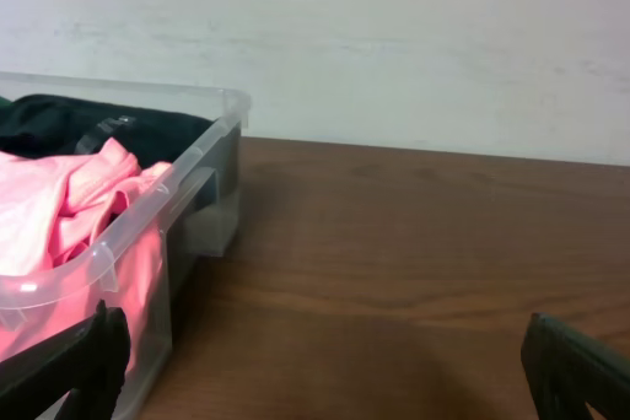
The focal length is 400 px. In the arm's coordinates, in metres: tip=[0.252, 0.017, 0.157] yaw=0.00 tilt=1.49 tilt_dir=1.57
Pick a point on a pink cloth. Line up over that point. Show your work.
Pink cloth: pixel (25, 210)
Spot straight below the gripper: below the picture
Error right in the picture ≈ -0.163 m
Error up in the picture ≈ 0.116 m
Picture right, in the arm's axes = (cos(yaw), sin(yaw)) = (cos(0.00), sin(0.00)) = (1.000, 0.000)
Picture up, in the arm's axes = (-sin(yaw), cos(yaw)) = (0.000, 1.000)
Move = error right × picture right + error up × picture up = -0.163 × (1.000, 0.000) + 0.116 × (0.000, 1.000) = (-0.163, 0.116) m
Target = tip + move = (0.252, 0.017) + (-0.163, 0.116) = (0.089, 0.133) m
Distance to move = √((-0.163)² + 0.116²) = 0.200 m
Lined up before moving (within 0.02 m)? 0.200 ≥ 0.02, so no
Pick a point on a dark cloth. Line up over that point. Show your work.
Dark cloth: pixel (47, 125)
Spot straight below the gripper: below the picture
Error right in the picture ≈ -0.209 m
Error up in the picture ≈ 0.217 m
Picture right, in the arm's axes = (cos(yaw), sin(yaw)) = (cos(0.00), sin(0.00)) = (1.000, 0.000)
Picture up, in the arm's axes = (-sin(yaw), cos(yaw)) = (0.000, 1.000)
Move = error right × picture right + error up × picture up = -0.209 × (1.000, 0.000) + 0.217 × (0.000, 1.000) = (-0.209, 0.217) m
Target = tip + move = (0.252, 0.017) + (-0.209, 0.217) = (0.043, 0.234) m
Distance to move = √((-0.209)² + 0.217²) = 0.301 m
Lined up before moving (within 0.02 m)? 0.301 ≥ 0.02, so no
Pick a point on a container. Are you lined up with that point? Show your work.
Container: pixel (30, 292)
Spot straight below the gripper: below the picture
Error right in the picture ≈ -0.117 m
Error up in the picture ≈ 0.052 m
Picture right, in the arm's axes = (cos(yaw), sin(yaw)) = (cos(0.00), sin(0.00)) = (1.000, 0.000)
Picture up, in the arm's axes = (-sin(yaw), cos(yaw)) = (0.000, 1.000)
Move = error right × picture right + error up × picture up = -0.117 × (1.000, 0.000) + 0.052 × (0.000, 1.000) = (-0.117, 0.052) m
Target = tip + move = (0.252, 0.017) + (-0.117, 0.052) = (0.135, 0.069) m
Distance to move = √((-0.117)² + 0.052²) = 0.128 m
Lined up (within 0.02 m)? 0.128 ≥ 0.02, so no
